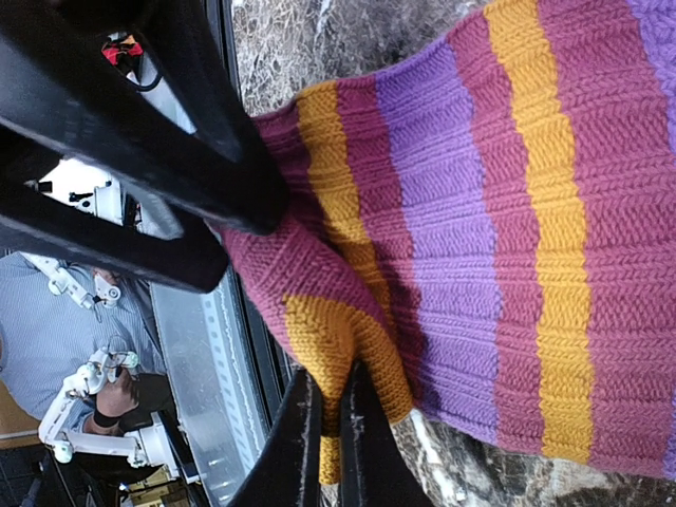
point (348,105) depth value: 8 cm
farther one between point (244,458) and point (135,36): point (244,458)
point (324,240) range from camera: 9 cm
depth reading for point (194,236): 9 cm
point (315,289) depth value: 8 cm
point (240,248) distance to camera: 8 cm
